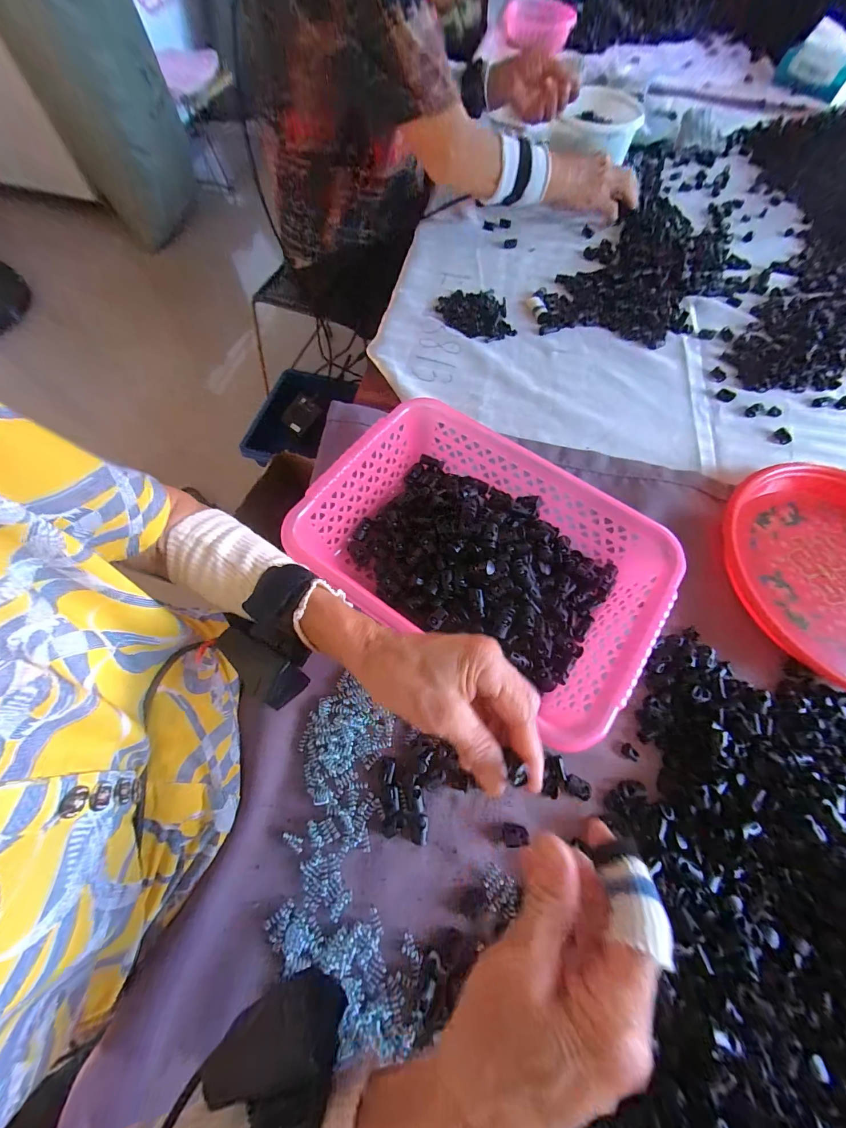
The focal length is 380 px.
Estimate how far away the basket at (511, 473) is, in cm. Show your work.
Opposite edges: (338, 457), (639, 679)
Physical size ≈ 35.8 cm
Size in pixels = sqrt((639 - 338)^2 + (679 - 457)^2) = 374 px
Distance = focal length * physical size / size in pixels = 380 * 35.8 / 374 = 36.4 cm
